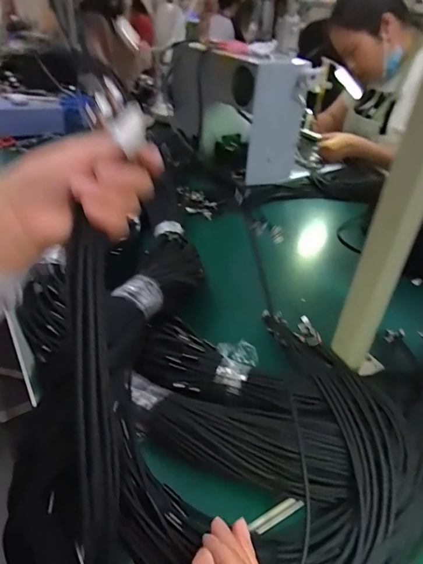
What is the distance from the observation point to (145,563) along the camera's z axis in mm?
307

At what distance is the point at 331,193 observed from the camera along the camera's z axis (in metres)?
1.013

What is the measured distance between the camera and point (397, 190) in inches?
13.66

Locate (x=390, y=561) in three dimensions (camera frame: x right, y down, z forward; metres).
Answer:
(0.143, 0.224, 0.318)

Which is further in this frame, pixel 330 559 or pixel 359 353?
pixel 359 353

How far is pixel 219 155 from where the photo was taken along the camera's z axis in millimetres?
1055

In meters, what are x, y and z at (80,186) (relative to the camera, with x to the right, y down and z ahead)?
(-0.085, -0.062, 0.258)

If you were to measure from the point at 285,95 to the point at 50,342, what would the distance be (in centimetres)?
75.5

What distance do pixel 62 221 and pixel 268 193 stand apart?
2.420 feet

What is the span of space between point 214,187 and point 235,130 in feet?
0.641

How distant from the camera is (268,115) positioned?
0.913 m

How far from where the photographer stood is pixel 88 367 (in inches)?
10.36

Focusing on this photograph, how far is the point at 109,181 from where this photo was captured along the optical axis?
260 mm

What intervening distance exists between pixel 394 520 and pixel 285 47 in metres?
1.034

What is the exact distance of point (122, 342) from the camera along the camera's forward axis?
0.397 metres

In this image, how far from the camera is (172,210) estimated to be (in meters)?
0.861

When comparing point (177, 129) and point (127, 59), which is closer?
point (127, 59)

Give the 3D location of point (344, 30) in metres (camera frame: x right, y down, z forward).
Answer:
(0.350, -0.666, 1.052)

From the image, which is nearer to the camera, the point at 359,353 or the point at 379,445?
the point at 379,445

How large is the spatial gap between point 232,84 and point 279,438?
2.678 ft

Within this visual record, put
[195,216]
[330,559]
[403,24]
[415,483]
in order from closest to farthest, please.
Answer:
[330,559]
[415,483]
[195,216]
[403,24]

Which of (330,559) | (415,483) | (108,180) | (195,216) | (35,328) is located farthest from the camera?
(195,216)

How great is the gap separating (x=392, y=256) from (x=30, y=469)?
382mm
